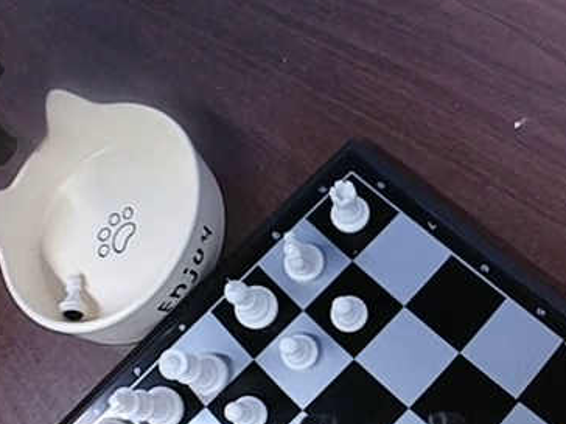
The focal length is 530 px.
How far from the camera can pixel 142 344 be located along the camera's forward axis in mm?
249

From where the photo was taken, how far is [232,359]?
0.765 feet

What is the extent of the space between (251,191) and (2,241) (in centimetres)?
14.3

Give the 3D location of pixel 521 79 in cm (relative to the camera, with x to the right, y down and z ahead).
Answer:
(13.3, -7.4, 26.8)

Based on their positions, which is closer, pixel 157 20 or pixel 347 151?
pixel 347 151

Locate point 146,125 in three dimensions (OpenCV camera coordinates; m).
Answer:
(-0.078, -0.048, 0.292)

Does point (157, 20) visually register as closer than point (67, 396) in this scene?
No

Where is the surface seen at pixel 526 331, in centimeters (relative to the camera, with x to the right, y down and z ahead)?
(10.1, 5.3, 20.3)

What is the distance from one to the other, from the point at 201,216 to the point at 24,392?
0.155 meters

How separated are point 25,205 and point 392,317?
21.5 cm

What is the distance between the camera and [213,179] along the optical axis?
10.78 inches

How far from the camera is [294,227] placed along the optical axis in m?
0.251

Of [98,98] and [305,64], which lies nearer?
[305,64]

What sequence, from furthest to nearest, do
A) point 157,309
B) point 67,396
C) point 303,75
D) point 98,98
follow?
point 98,98 > point 303,75 > point 67,396 > point 157,309

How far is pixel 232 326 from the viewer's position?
239 millimetres

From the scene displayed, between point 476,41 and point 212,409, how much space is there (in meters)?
0.248

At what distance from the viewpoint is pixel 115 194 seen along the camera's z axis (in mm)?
294

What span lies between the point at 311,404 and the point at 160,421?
0.224ft

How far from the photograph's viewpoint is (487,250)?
0.728ft

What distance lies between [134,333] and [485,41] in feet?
0.831

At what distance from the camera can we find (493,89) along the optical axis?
27.1 cm

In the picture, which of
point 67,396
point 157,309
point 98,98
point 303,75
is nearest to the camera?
point 157,309

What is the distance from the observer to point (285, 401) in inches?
8.63
